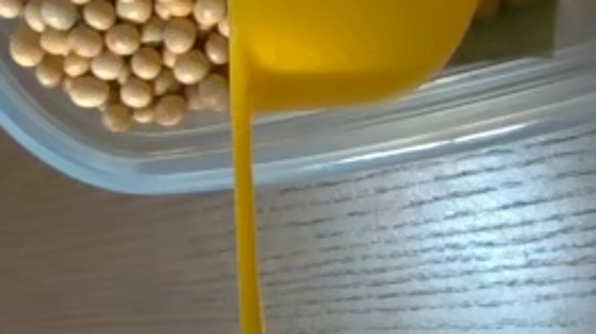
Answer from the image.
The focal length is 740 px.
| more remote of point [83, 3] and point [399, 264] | point [399, 264] |
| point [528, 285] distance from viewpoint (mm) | 215 |
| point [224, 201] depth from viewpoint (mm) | 238 |
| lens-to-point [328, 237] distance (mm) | 231 |
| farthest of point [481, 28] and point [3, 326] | point [3, 326] |
